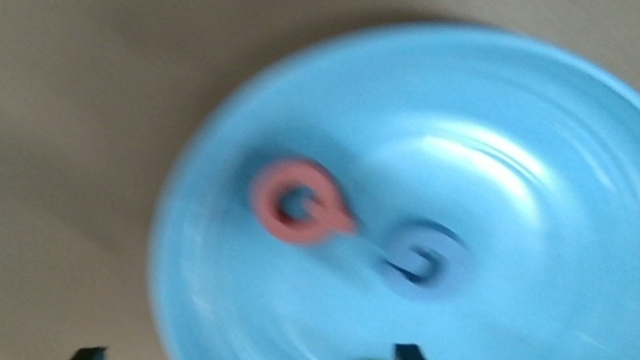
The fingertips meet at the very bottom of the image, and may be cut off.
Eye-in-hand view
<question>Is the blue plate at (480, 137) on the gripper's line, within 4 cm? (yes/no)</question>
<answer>no</answer>
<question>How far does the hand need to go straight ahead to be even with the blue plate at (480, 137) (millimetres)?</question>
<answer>23 mm</answer>
